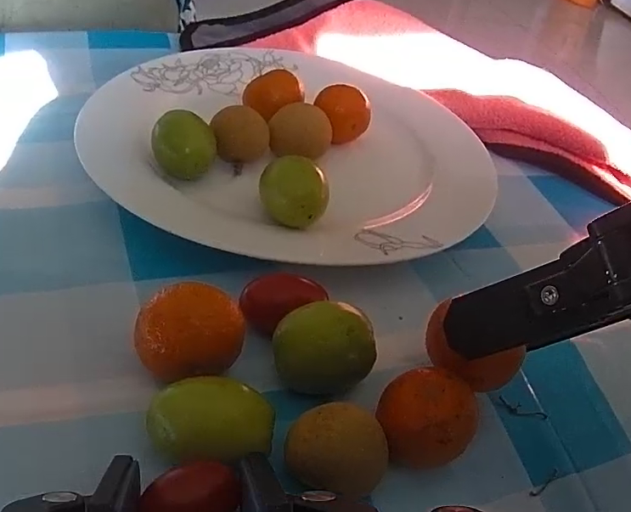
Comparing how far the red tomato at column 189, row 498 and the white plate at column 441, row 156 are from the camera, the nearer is the red tomato.
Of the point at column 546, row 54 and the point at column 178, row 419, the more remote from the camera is the point at column 546, row 54.
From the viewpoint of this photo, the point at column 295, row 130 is 291 mm away.
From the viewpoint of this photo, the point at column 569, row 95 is 480 mm away.
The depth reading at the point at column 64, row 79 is 350 mm.
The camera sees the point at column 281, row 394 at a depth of 203 mm.
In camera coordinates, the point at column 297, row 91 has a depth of 315 mm.
